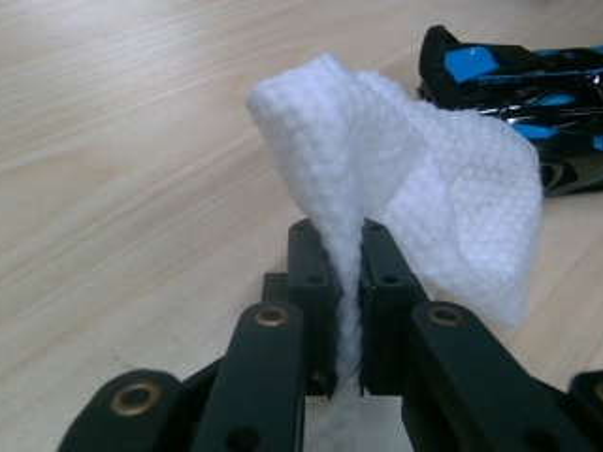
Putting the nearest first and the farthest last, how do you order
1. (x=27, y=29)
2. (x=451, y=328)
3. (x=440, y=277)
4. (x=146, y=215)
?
(x=451, y=328) < (x=440, y=277) < (x=146, y=215) < (x=27, y=29)

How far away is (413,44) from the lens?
0.211m

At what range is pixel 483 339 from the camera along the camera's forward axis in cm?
6.2

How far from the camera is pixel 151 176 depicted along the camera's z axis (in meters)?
0.148

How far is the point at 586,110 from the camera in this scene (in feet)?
0.491

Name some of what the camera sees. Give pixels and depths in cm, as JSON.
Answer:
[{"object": "wipe", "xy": [387, 177], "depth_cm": 10.2}]

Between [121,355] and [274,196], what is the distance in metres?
0.071

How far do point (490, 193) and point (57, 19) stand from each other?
210 millimetres

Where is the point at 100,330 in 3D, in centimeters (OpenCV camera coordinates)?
(-5.8, 3.0, 11.6)

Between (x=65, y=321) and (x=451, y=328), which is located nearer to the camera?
(x=451, y=328)

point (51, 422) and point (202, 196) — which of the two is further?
point (202, 196)

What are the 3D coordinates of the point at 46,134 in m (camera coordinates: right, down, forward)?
(-0.098, -0.035, 0.154)

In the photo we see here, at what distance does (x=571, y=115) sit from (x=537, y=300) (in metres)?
0.068

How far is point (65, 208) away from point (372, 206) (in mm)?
104

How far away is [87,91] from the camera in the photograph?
16.8 cm

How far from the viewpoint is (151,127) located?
161mm

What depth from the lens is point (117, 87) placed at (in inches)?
6.76

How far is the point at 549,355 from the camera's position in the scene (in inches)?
4.98
